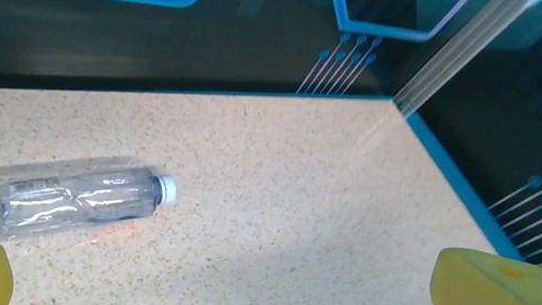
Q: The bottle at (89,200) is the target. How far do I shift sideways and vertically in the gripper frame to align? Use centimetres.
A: left by 13.1cm and down by 19.7cm
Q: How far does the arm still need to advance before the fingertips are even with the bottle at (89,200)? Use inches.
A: 10.5in
